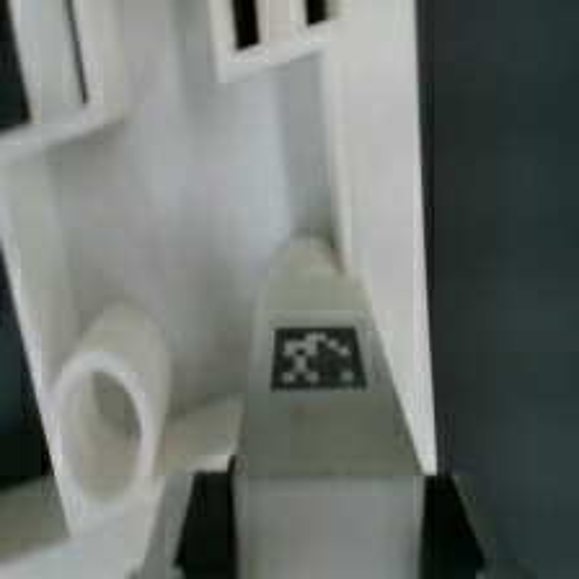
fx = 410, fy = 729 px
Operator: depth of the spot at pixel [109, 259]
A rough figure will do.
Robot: 15 centimetres
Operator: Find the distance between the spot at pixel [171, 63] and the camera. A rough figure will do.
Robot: 14 centimetres
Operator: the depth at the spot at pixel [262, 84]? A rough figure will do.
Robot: 15 centimetres
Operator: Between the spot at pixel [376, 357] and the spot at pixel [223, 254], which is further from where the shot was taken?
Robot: The spot at pixel [223, 254]
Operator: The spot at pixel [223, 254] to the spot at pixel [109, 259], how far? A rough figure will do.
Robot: 4 centimetres
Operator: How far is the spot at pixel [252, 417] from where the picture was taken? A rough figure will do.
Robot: 8 centimetres
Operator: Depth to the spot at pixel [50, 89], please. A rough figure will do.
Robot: 13 centimetres
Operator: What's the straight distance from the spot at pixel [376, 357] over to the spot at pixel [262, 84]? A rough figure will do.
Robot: 8 centimetres
